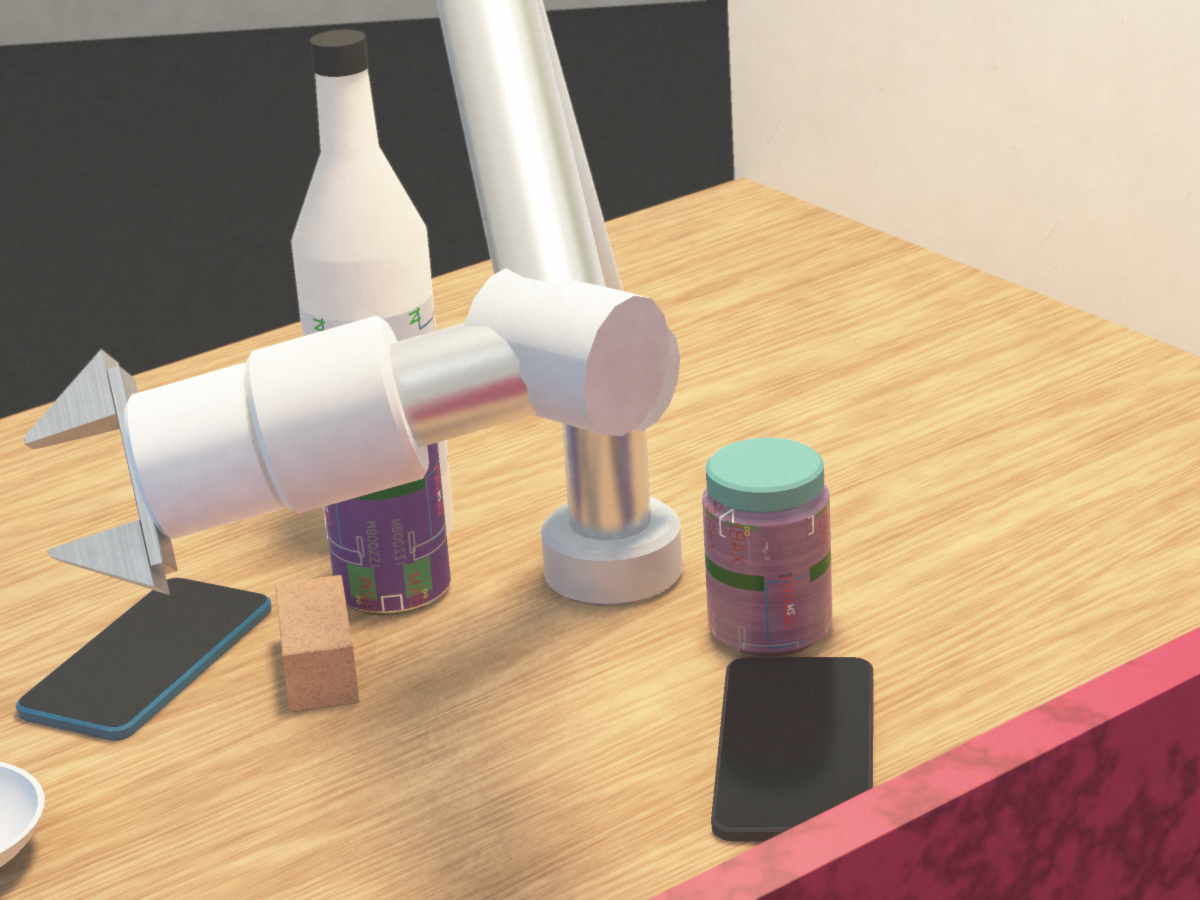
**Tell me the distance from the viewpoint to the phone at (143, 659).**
1.41 meters, roughly.

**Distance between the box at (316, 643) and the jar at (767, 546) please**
My estimate is 0.24 meters.

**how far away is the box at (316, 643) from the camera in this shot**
About 1.36 meters from the camera.

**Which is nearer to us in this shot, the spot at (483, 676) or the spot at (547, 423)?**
The spot at (483, 676) is the nearer one.

